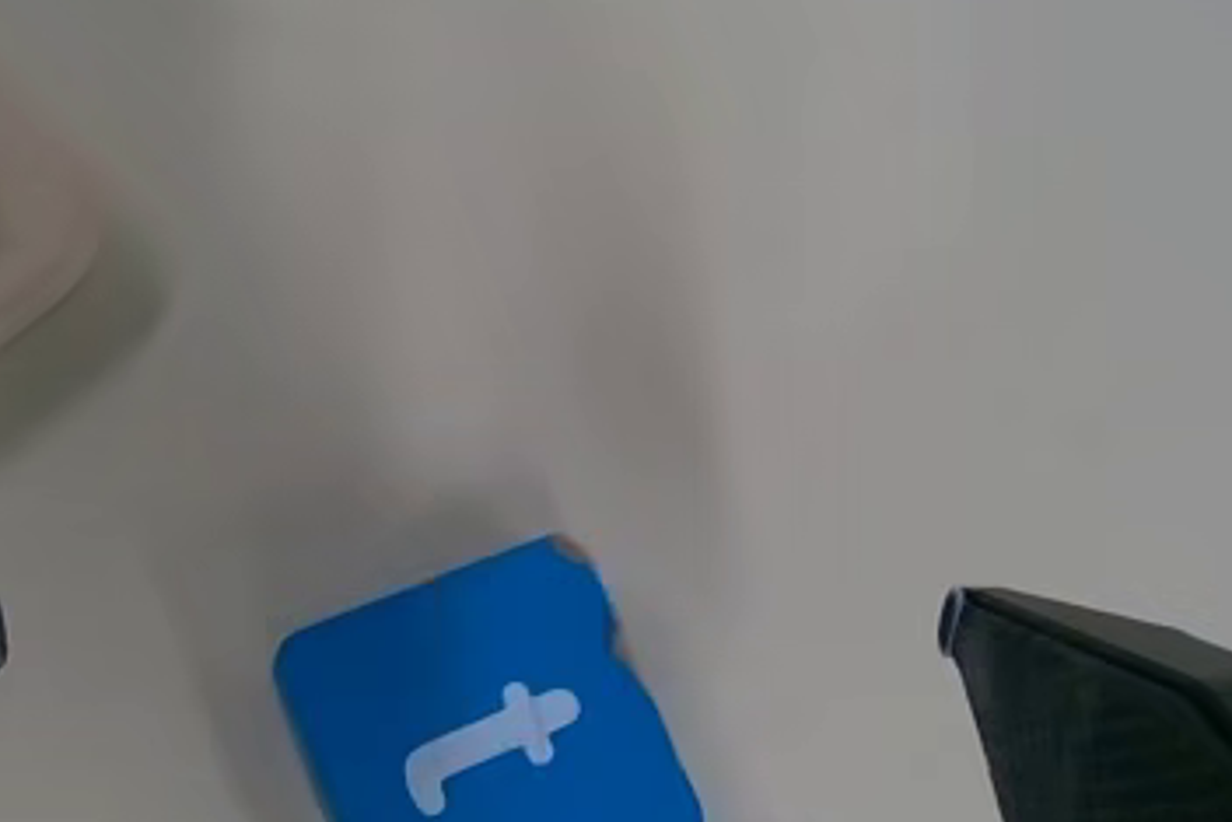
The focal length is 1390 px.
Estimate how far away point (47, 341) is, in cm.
13.9
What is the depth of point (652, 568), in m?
0.144
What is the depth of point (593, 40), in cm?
16.1
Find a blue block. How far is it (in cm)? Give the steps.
Pixel: (498, 774)
Edge pixels: (330, 813), (634, 678)
Size in pixels = √((634 − 330)² + (813 − 678)²) = 333 px
Real size ≈ 3.2 cm
Distance from the camera = focal length × real size ÷ size in pixels = 1390 × 3.2 ÷ 333 = 13.4 cm
